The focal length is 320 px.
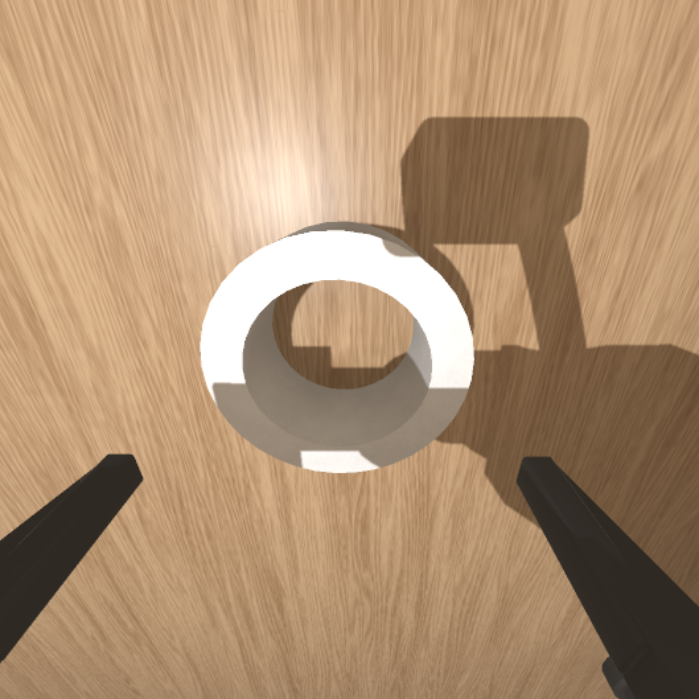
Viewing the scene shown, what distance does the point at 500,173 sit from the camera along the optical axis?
0.14 meters

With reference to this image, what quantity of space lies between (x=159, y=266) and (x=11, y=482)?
8.23 inches

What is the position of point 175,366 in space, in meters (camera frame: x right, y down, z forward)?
(-0.100, 0.010, 0.184)

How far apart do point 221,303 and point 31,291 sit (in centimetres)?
12.9

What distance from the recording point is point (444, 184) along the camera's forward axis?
140mm

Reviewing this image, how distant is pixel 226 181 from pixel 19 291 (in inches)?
4.98

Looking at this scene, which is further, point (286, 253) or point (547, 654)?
point (547, 654)

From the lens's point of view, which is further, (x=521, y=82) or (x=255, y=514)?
(x=255, y=514)

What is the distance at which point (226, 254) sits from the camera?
156 mm

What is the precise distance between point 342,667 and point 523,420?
0.35 m

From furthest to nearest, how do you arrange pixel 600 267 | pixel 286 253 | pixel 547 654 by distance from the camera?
pixel 547 654, pixel 600 267, pixel 286 253

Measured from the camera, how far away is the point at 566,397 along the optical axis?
185 millimetres

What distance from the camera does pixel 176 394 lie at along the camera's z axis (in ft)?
0.63

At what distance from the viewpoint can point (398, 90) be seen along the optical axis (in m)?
0.13

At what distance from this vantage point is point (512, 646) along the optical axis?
311 mm

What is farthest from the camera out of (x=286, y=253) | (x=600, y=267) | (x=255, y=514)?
(x=255, y=514)

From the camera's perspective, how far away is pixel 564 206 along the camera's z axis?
142 mm

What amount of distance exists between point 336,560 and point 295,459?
16.5cm

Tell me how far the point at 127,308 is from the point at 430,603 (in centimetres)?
33.2

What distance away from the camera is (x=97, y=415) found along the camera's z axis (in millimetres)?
200

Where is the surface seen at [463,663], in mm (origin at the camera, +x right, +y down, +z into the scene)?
(119, 329, 328)

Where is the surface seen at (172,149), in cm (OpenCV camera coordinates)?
(-7.6, -8.6, 13.8)
